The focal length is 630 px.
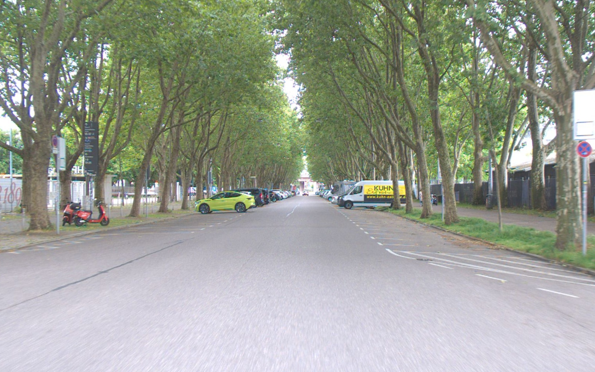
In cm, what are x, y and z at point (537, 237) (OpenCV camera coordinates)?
(848, 172, 2183)

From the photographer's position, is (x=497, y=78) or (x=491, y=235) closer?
(x=491, y=235)

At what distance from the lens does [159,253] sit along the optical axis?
1664cm

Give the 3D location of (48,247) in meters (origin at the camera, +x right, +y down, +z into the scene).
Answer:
(-7.98, 1.89, 20.55)

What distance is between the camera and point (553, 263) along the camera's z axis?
52.4 feet

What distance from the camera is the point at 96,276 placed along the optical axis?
12323mm

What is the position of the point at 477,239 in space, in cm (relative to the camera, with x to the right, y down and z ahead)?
(700, 199, 2411)

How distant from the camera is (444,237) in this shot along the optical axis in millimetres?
24930

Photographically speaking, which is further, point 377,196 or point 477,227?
point 377,196

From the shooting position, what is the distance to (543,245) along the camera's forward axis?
19.4m

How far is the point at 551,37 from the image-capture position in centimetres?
1694

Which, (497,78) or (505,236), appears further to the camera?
(497,78)

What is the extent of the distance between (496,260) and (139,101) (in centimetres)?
4822

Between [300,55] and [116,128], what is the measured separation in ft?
61.2

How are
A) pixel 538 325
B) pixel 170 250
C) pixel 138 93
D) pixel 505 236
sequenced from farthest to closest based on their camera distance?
pixel 138 93 > pixel 505 236 > pixel 170 250 > pixel 538 325

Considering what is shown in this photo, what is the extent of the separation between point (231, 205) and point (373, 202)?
15432 mm

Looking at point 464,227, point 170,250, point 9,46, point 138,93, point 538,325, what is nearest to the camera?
point 538,325

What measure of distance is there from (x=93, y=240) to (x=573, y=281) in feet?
55.2

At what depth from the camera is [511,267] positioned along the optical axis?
14.5 meters

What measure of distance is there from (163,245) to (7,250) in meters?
4.81

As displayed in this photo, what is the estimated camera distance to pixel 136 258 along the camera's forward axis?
15.4 metres

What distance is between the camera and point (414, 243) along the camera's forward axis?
69.4 ft

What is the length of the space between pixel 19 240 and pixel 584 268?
1891 centimetres
